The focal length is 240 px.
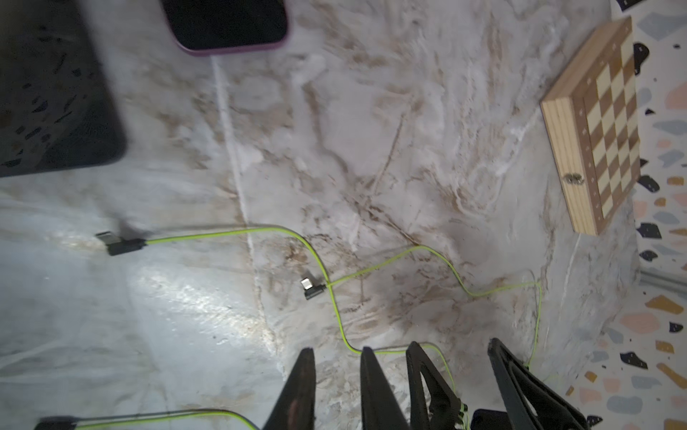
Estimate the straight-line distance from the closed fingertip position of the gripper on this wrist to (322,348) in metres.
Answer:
0.160

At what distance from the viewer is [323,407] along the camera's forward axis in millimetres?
260

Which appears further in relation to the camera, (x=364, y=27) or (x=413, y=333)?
(x=413, y=333)

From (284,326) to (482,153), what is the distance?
0.267 meters

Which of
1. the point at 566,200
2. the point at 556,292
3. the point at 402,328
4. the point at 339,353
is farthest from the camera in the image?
the point at 556,292

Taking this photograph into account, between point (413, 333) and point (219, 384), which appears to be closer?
point (219, 384)

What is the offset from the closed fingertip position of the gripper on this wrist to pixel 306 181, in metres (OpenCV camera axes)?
(-0.026, -0.082, 0.098)

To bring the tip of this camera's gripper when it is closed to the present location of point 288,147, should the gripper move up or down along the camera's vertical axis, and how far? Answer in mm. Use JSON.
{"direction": "up", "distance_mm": 104}

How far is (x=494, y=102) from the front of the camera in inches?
10.10

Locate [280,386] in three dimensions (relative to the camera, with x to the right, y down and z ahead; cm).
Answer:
(-5.6, 14.5, 23.0)

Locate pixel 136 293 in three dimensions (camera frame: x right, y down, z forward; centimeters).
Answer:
(-13.8, 4.4, 16.4)

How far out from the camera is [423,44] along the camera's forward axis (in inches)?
8.13

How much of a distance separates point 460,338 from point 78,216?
0.406m

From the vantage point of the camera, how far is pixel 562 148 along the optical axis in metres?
0.307

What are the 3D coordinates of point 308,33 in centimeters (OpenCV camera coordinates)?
(-2.2, -12.5, 16.9)

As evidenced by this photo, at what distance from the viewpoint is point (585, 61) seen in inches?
10.78

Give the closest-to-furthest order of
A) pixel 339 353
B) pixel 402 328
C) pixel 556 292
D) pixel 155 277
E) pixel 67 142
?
pixel 67 142, pixel 155 277, pixel 339 353, pixel 402 328, pixel 556 292

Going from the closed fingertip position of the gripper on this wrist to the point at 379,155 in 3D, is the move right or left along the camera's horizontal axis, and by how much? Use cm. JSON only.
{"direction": "right", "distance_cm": 3.5}

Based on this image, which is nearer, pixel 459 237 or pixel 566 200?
pixel 459 237

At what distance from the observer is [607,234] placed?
456mm

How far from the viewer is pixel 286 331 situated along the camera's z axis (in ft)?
0.718

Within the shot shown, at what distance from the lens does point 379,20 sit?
0.186 metres

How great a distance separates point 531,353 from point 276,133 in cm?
55.7

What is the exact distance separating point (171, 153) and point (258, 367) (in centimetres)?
17.7

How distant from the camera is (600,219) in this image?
359 millimetres

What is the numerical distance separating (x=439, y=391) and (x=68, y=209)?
28.3 cm

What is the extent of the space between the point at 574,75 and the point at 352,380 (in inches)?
16.07
